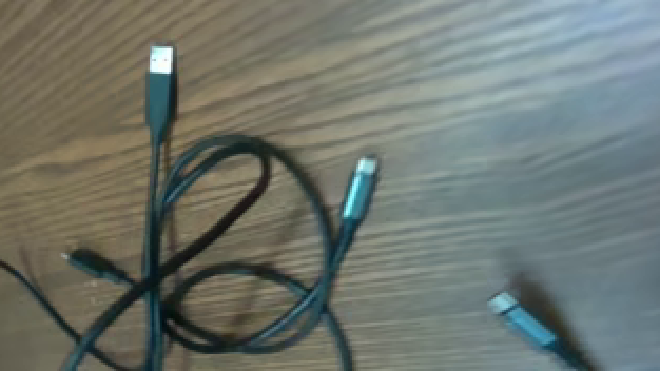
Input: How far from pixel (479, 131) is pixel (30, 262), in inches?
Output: The actual distance between pixel (30, 262) and pixel (479, 131) is close to 11.4 inches.
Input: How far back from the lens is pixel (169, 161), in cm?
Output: From the viewpoint of this photo, pixel (169, 161) is 36.1 centimetres away.
